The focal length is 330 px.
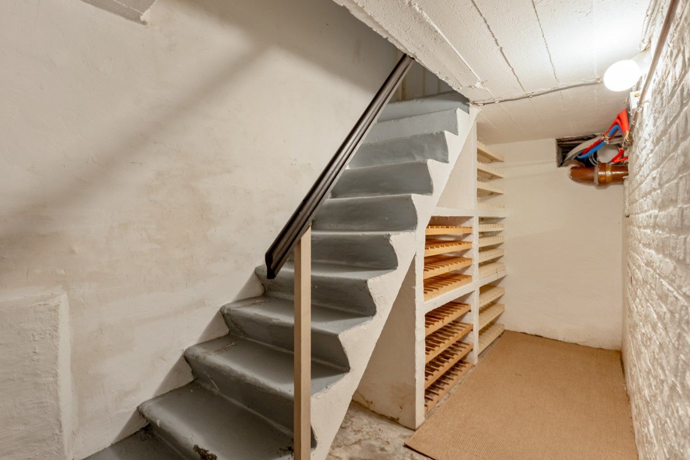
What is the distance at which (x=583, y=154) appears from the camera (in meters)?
3.26

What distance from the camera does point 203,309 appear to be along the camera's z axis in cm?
182

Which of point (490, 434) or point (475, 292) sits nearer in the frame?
point (490, 434)

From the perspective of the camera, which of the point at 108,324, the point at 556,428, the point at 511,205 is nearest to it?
the point at 108,324

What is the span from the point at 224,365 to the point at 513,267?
3425 mm

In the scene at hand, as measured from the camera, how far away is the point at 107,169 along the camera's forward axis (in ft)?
4.71

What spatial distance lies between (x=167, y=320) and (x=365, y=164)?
1712mm

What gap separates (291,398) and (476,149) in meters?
2.67

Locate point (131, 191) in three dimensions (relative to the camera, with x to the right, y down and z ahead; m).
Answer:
(-0.98, -0.18, 1.52)

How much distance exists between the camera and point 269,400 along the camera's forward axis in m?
1.39

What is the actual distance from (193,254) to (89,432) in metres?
0.85

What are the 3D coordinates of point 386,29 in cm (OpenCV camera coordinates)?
(20, -100, 164)

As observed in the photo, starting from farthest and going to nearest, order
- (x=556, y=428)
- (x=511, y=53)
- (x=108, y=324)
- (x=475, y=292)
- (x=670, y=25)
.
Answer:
(x=475, y=292), (x=556, y=428), (x=511, y=53), (x=108, y=324), (x=670, y=25)

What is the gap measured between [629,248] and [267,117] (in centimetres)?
281

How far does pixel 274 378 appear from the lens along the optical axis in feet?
4.69

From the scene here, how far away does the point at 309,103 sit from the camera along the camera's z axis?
2329 mm

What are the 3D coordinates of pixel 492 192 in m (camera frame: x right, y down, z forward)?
(1.55, -0.41, 3.52)

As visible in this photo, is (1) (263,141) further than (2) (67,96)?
Yes

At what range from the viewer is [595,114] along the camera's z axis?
2764 millimetres

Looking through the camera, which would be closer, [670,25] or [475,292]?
[670,25]

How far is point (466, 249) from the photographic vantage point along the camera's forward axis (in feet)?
9.42

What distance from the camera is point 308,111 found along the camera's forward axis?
2.33 meters

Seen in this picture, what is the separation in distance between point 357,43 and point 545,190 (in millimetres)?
2528
